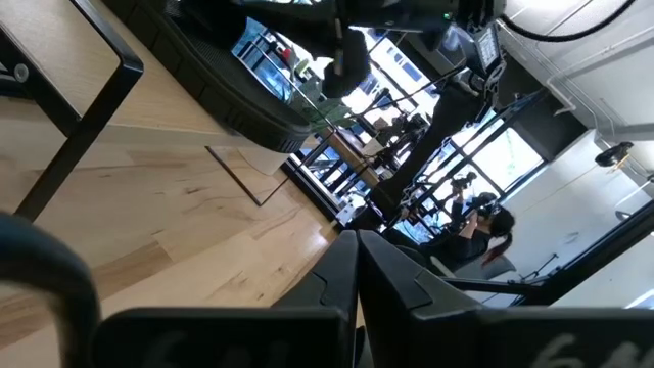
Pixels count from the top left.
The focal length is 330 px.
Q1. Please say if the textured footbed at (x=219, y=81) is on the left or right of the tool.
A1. Left

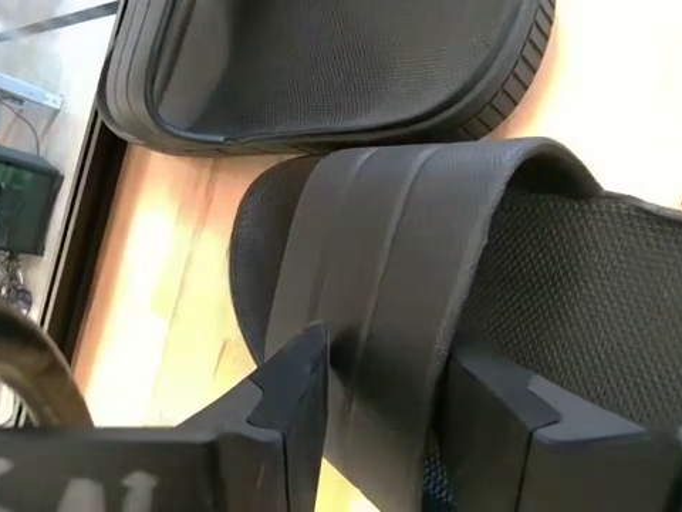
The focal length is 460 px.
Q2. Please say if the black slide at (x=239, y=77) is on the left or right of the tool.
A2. Left

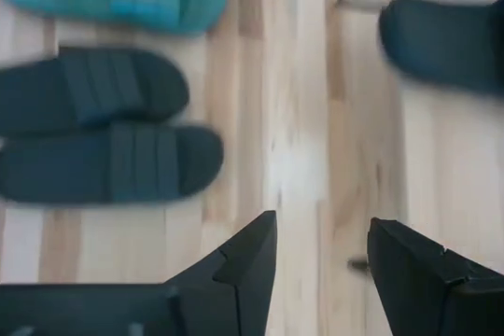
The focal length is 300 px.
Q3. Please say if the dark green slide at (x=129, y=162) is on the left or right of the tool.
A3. Left

